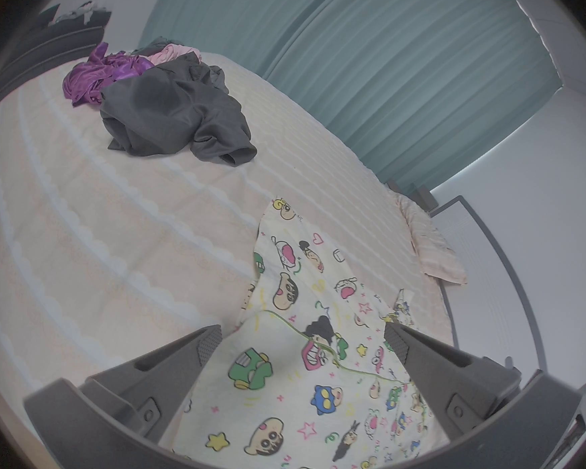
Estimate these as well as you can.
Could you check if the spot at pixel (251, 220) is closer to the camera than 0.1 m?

no

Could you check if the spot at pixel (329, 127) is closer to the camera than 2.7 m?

yes

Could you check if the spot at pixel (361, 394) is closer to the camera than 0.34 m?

yes

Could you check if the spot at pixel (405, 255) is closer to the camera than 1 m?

yes

